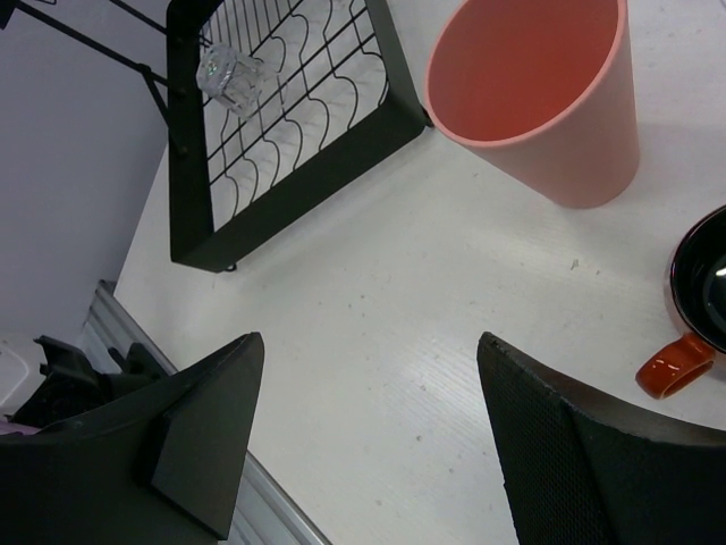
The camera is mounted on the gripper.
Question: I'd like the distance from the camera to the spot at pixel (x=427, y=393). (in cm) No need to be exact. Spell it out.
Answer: thirty-two centimetres

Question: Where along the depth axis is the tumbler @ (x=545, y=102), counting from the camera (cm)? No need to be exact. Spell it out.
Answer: twenty-six centimetres

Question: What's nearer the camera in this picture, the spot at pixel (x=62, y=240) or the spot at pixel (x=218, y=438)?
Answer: the spot at pixel (x=218, y=438)

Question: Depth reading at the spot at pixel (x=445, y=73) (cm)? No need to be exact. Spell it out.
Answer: twenty-two centimetres

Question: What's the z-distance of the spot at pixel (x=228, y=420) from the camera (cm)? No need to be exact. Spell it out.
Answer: eleven centimetres

